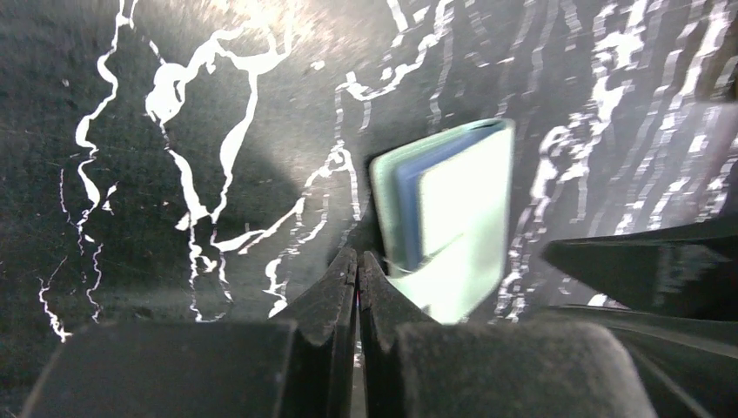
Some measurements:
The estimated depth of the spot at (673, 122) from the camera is 30 centimeters.
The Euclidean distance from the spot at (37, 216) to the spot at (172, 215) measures 4 centimeters.
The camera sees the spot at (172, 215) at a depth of 15 centimeters.
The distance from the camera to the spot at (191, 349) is 3 centimeters.
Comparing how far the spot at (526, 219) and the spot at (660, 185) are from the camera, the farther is the spot at (660, 185).
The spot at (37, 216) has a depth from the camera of 13 centimeters.
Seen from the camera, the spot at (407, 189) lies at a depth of 17 centimeters.
